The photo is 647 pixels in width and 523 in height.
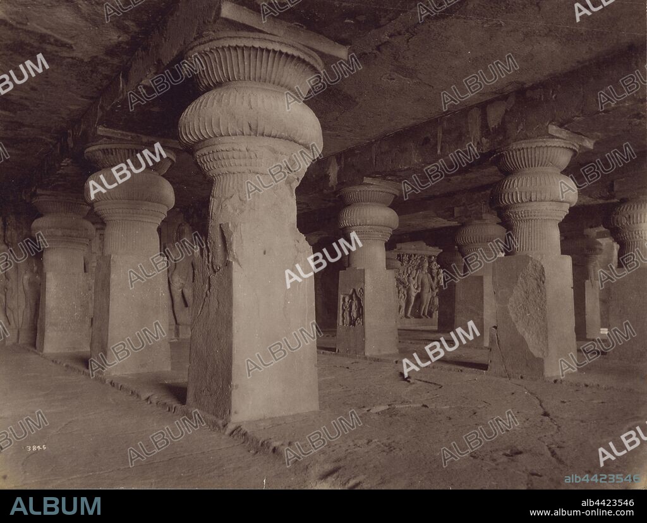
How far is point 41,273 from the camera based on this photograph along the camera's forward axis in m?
9.16

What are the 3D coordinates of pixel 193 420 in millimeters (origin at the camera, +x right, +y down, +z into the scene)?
(-836, 1022, 3236)

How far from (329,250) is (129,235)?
8642mm

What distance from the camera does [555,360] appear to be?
4.95 m

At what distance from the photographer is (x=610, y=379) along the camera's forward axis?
4.87m

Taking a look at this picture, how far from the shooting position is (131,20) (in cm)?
356

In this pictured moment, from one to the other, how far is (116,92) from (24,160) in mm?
3237

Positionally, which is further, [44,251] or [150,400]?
[44,251]

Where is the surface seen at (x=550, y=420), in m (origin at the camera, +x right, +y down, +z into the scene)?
(1.52, 1.07, 3.39)

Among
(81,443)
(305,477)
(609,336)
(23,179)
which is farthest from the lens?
(23,179)

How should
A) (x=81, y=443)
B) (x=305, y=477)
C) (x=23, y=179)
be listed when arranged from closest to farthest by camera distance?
1. (x=305, y=477)
2. (x=81, y=443)
3. (x=23, y=179)

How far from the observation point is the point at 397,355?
6.73m

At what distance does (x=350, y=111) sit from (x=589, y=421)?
11.5 feet

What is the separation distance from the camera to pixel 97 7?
340 cm

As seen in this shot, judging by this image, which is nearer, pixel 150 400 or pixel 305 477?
pixel 305 477

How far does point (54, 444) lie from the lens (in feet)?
9.46

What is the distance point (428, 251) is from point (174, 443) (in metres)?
13.8

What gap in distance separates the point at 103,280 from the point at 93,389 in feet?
3.89

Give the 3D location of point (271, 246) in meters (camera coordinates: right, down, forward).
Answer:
(-0.34, -0.10, 3.26)

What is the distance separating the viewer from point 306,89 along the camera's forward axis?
3.61m

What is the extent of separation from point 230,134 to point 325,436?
1.93 metres

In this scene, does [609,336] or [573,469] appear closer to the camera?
[573,469]

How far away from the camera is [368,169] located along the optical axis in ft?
21.0
